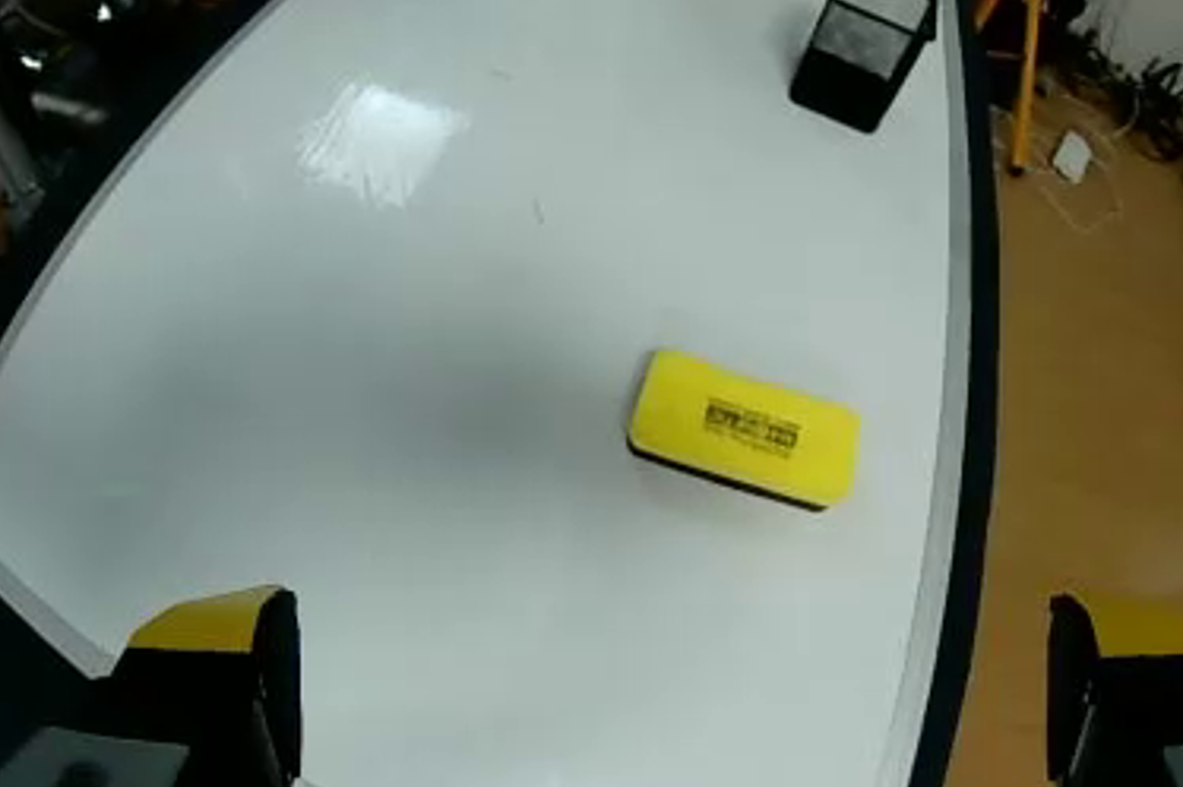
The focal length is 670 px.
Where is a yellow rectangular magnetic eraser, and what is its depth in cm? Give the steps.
Position in the image: (732, 428)
Opposite edges: (640, 397), (853, 468)
Apparent span = √((853 − 640)² + (468 − 397)²) = 225 px
True span ≈ 10.8 cm
Distance from the camera = focal length × true span ÷ apparent span = 670 × 10.8 ÷ 225 = 32.2 cm
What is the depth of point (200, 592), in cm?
24.1
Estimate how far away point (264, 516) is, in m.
0.268
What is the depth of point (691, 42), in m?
0.488
